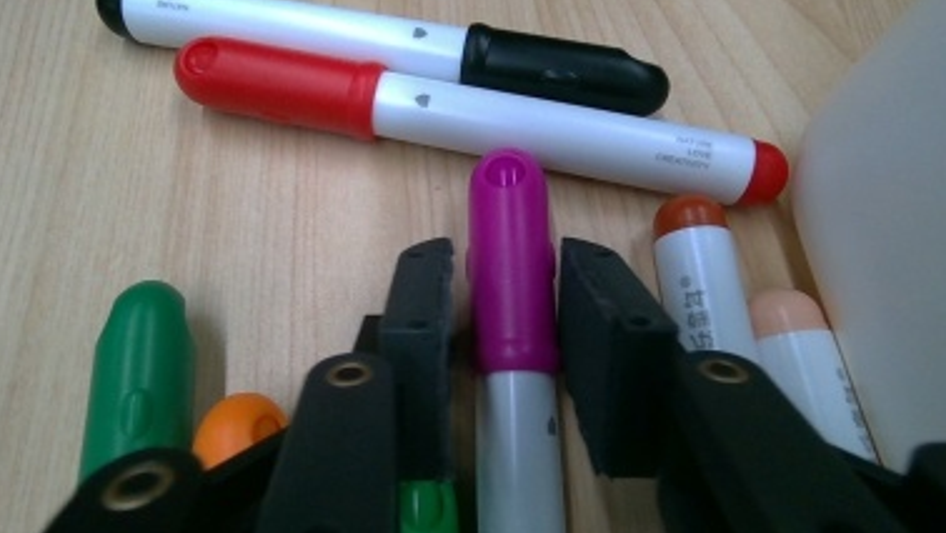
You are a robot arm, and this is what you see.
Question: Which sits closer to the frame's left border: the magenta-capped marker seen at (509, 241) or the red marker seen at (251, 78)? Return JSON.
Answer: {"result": "the red marker"}

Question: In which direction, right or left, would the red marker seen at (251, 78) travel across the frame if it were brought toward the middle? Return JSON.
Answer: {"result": "right"}

